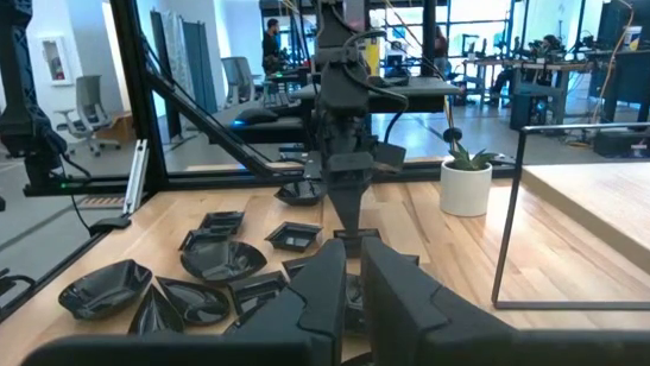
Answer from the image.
Which object lies further away from the lens, the surface at (231, 209) or the surface at (363, 183)? -> surface at (231, 209)
Can you tell how far the surface at (561, 36) is from the camera (inches)? Digits only. -> 159.1
How far do you reckon the surface at (626, 81) is from the surface at (235, 254) (inches)? Digits only. -> 177.3
what's the gap in depth from the surface at (235, 254) to the surface at (13, 42)
Report lengths in inches. Digits only. -> 8.0
distance from camera to the surface at (626, 81) (inches)? Digits only. -> 145.2
Range to the surface at (231, 327) (inches)? Digits only. -> 14.5
